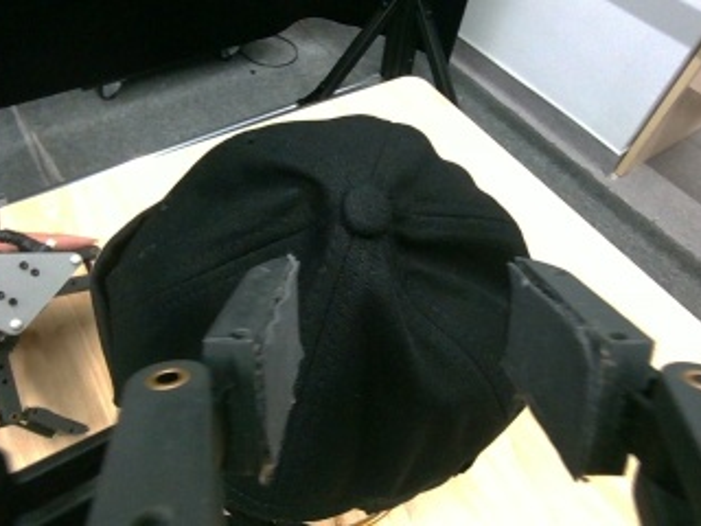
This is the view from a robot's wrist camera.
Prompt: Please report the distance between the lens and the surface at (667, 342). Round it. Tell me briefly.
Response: From the viewpoint of this photo, the surface at (667, 342) is 43cm away.

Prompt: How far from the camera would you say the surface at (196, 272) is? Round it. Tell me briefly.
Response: The depth of the surface at (196, 272) is 15cm.

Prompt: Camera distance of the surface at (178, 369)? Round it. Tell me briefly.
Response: In this image, the depth of the surface at (178, 369) is roughly 7cm.

